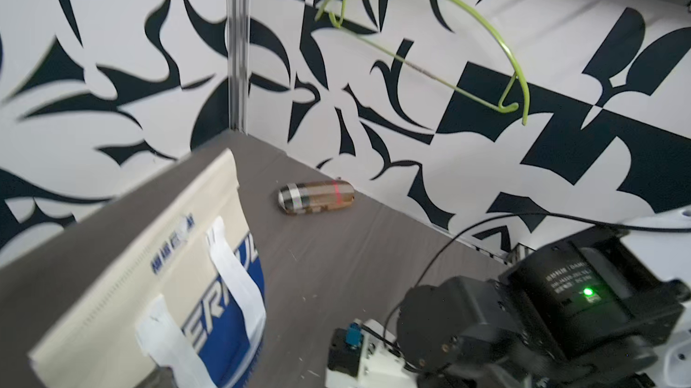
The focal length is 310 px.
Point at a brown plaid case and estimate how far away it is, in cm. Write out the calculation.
Pixel: (315, 199)
Endpoints: (276, 200), (355, 193)
Size in the image = sqrt((355 - 276)^2 + (200 - 193)^2) = 79 px
Physical size ≈ 16.7 cm
Distance = focal length * physical size / size in the image = 310 * 16.7 / 79 = 65.5 cm
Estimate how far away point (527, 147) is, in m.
0.576
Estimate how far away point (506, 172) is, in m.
0.614
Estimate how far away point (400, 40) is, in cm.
57.3
